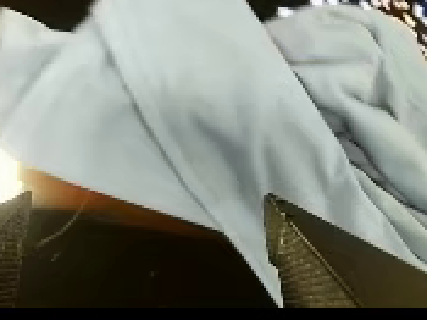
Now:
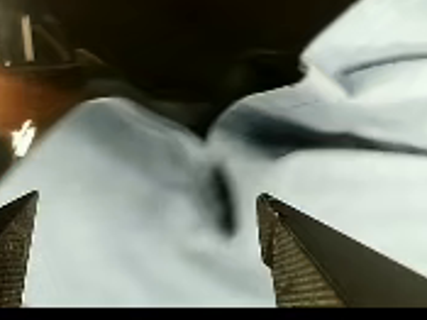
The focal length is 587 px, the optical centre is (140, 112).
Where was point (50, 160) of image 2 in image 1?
out of view
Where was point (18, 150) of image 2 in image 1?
out of view
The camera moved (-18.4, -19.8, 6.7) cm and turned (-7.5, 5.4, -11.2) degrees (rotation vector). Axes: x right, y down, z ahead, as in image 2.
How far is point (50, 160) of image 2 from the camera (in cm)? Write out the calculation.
In image 1: out of view, so can't triangulate
Estimated depth ≈ 28.1 cm
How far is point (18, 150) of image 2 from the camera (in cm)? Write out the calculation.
In image 1: out of view, so can't triangulate
Estimated depth ≈ 27.9 cm
